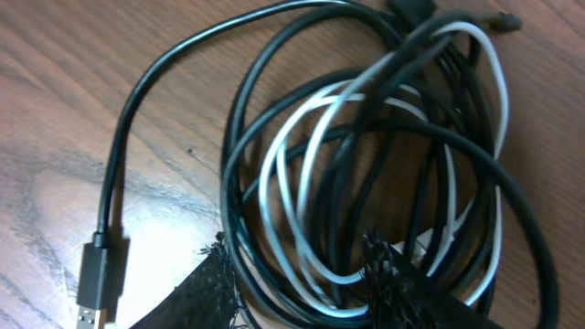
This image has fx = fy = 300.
A straight line from the surface at <97, 20> to the surface at <480, 210> would be 21cm long.
The surface at <480, 210> is at a depth of 14cm.
Measured in 3D, the distance from the surface at <318, 135> to the surface at <122, 16> is 12cm.
